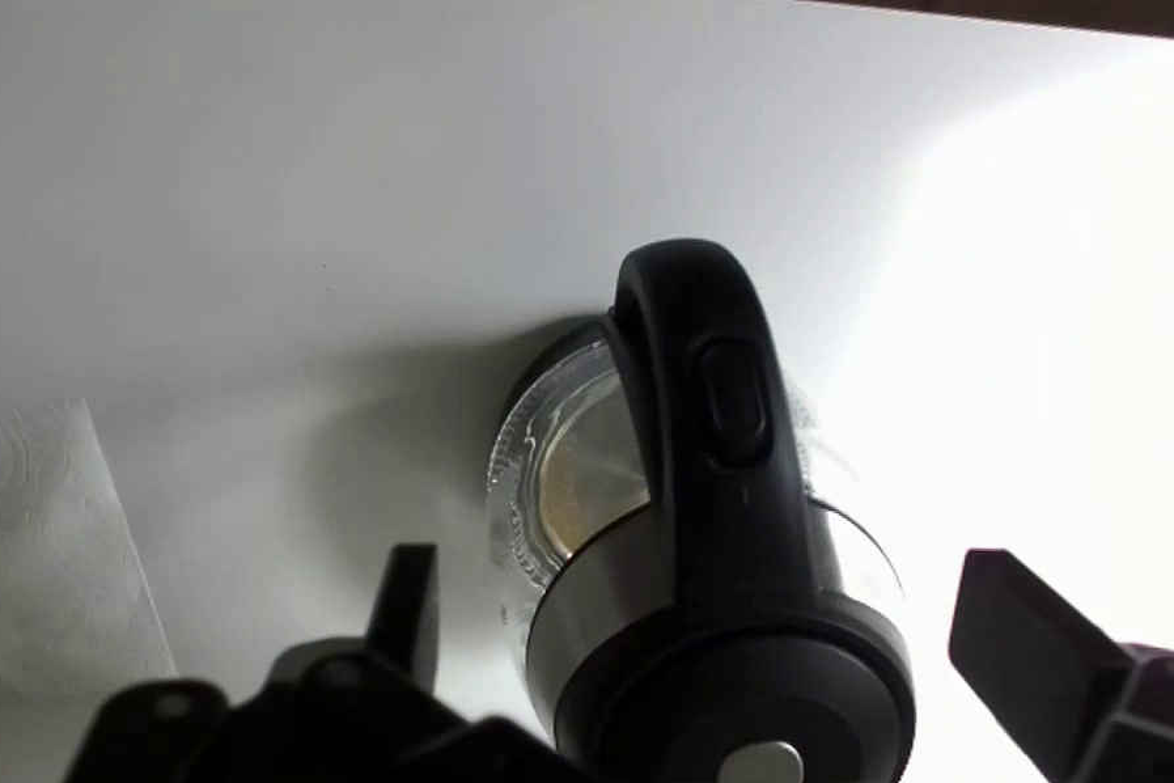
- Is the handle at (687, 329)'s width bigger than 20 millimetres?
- Yep
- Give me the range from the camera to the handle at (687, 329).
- 283 millimetres, roughly.
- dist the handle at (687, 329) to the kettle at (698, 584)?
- Best guess: 76 millimetres.
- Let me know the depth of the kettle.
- It's roughly 260 millimetres from the lens.
